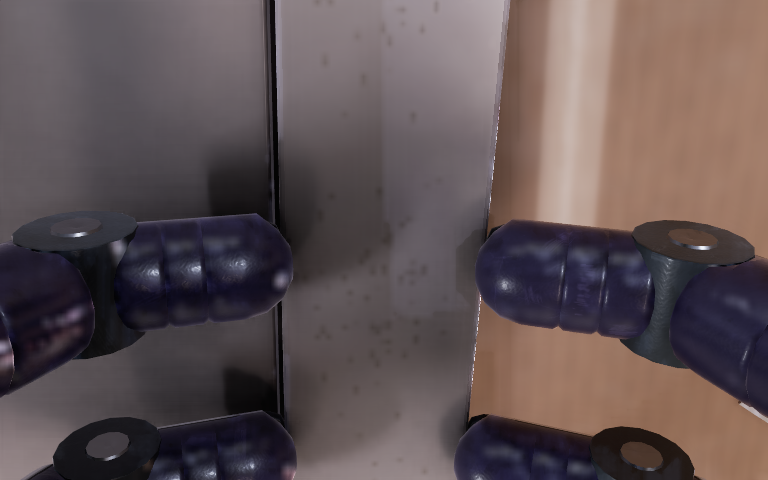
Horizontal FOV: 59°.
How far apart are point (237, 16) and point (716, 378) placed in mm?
99

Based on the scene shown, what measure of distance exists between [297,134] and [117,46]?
0.04 meters

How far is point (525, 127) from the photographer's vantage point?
0.20 metres

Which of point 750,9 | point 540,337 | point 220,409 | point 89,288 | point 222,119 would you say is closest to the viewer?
point 89,288

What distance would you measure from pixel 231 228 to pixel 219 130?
22 millimetres

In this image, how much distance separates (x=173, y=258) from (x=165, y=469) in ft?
0.14

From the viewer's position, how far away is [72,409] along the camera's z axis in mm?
150

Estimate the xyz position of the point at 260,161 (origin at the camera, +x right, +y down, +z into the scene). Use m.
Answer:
(-0.024, -0.015, 0.129)

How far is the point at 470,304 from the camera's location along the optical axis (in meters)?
0.14

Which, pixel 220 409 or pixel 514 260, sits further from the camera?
pixel 220 409

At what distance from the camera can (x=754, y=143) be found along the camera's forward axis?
0.20m

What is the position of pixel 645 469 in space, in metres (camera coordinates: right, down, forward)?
(0.049, 0.043, 0.126)

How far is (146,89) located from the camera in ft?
0.41

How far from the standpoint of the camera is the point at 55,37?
12.0 centimetres

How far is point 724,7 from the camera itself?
0.18 meters

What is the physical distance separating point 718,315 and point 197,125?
9.5 centimetres

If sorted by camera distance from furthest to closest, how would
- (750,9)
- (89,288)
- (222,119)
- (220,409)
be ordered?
(750,9)
(220,409)
(222,119)
(89,288)

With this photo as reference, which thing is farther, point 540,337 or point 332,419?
point 540,337

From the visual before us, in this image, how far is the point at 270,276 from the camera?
0.12 metres

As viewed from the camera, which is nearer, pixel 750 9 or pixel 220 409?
pixel 220 409

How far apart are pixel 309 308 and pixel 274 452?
29mm

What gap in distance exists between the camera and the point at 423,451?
0.486ft

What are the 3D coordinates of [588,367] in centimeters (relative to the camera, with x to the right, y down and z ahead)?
(6.9, 4.3, 22.7)
